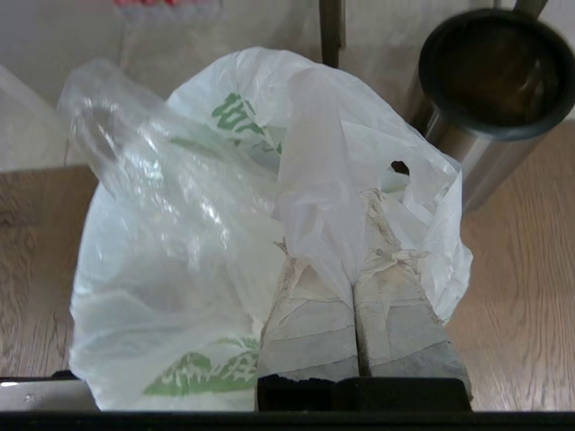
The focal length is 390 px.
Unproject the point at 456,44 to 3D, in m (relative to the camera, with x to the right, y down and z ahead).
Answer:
(0.238, -0.240, 0.529)

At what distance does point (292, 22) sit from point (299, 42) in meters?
0.067

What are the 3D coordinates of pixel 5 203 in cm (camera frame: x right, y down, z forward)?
(-61.6, -2.7, 87.1)

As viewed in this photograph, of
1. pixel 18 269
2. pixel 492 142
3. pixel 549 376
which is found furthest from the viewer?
pixel 18 269

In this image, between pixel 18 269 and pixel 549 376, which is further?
pixel 18 269

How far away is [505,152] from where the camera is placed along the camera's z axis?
49.0 cm

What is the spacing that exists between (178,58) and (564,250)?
3.051 ft

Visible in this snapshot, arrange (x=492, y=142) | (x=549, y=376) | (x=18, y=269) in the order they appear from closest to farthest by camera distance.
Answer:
(x=492, y=142) → (x=549, y=376) → (x=18, y=269)

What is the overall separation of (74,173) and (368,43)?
0.727 m

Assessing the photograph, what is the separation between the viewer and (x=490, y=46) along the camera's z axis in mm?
528

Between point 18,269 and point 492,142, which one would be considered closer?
point 492,142

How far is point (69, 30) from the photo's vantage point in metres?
0.766

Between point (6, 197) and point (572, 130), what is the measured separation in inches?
47.92

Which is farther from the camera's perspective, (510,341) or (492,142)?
(510,341)

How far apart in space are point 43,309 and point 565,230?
1.029 metres

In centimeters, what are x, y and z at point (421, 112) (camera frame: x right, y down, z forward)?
(18.8, -14.4, 53.4)

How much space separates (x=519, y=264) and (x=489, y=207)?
121 millimetres

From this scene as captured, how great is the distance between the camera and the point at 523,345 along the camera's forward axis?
65.8 cm

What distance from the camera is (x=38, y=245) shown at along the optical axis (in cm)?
82.9

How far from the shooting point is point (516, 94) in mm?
525

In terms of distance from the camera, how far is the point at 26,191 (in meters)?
0.874

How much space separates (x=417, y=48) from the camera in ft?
2.863

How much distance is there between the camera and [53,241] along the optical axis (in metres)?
0.828
